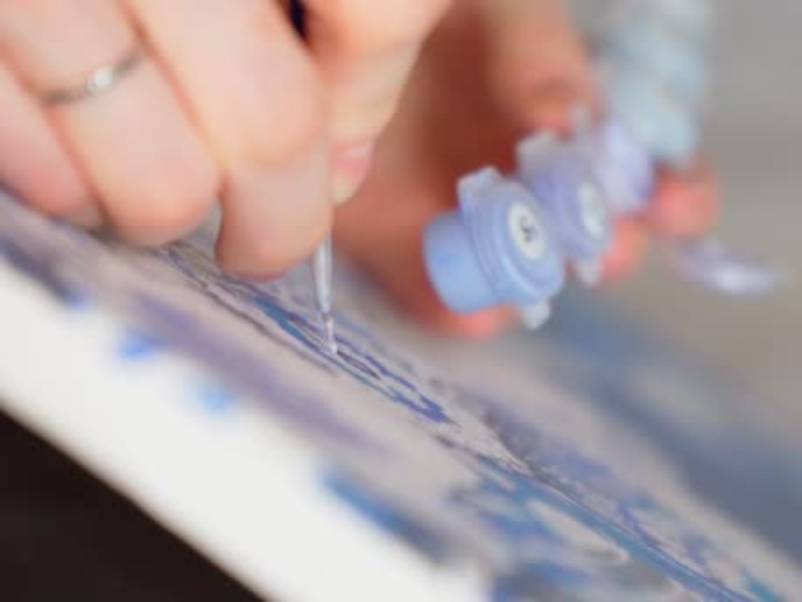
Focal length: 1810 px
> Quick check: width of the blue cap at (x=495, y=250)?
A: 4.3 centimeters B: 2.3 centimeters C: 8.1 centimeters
B: 2.3 centimeters
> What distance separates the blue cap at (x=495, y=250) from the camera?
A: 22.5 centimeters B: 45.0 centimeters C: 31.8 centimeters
C: 31.8 centimeters
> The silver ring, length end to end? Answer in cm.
1.6 centimeters.
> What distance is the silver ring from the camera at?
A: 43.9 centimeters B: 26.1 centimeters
B: 26.1 centimeters
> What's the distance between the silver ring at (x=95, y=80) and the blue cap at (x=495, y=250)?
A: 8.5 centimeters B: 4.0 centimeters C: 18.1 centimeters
A: 8.5 centimeters
